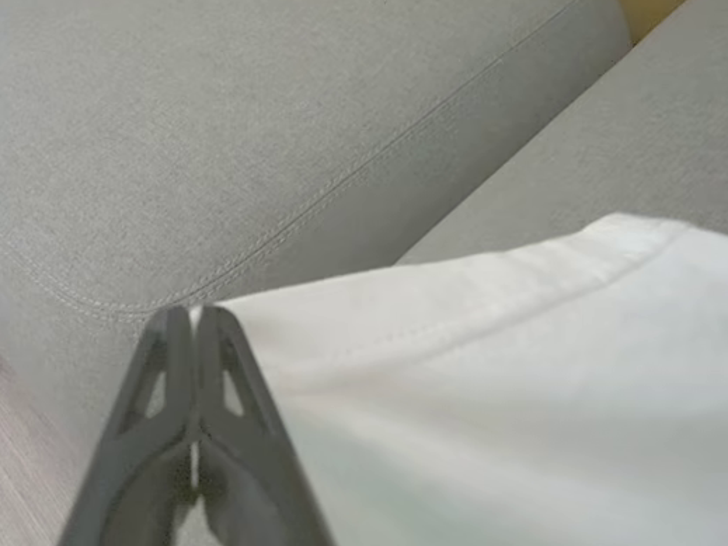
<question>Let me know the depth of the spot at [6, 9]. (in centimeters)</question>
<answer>67.1 cm</answer>
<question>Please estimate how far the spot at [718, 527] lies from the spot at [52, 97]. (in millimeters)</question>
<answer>521 mm</answer>
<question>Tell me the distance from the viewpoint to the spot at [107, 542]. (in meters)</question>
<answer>0.063 m</answer>
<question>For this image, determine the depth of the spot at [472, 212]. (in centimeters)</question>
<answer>40.5 cm</answer>
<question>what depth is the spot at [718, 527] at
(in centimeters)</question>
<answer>23.4 cm</answer>
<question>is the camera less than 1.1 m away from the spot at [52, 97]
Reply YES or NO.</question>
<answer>YES</answer>
